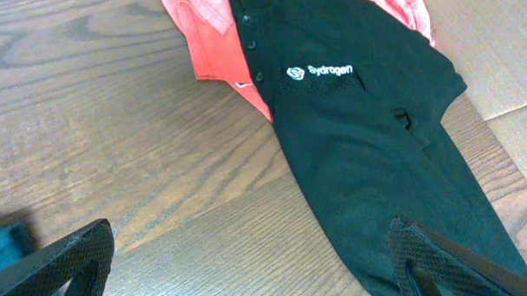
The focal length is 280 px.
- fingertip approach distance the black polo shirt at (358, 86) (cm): 28.1
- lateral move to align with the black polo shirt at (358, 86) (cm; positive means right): 13.9
